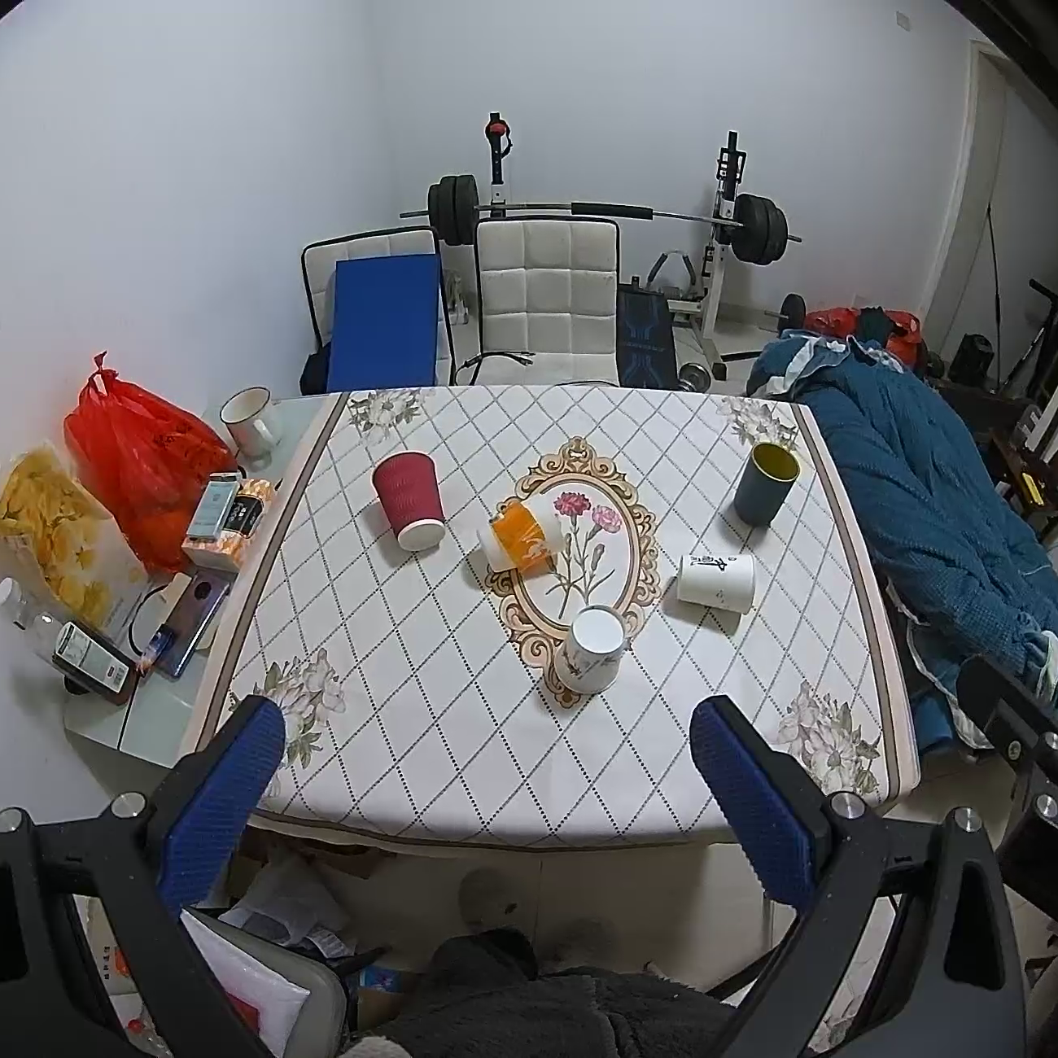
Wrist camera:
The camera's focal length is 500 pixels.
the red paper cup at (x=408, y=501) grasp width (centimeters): 7.3
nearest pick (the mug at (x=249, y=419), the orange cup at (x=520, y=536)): orange cup
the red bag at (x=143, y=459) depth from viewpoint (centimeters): 58.2
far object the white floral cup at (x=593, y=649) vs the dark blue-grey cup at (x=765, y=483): dark blue-grey cup
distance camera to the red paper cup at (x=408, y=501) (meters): 0.606
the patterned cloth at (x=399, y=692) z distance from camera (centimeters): 53.0
